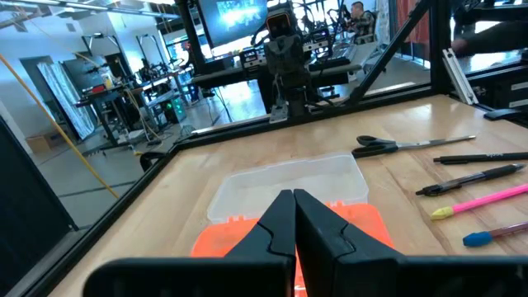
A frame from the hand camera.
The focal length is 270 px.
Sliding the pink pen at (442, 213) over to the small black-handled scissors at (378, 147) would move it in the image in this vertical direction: up.
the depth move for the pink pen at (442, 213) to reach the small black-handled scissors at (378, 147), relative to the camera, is farther
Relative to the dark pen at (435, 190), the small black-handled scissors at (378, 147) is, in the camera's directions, 1.7 cm left, 5.9 cm up and 14.2 cm forward.
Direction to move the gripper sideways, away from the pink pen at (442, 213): left.
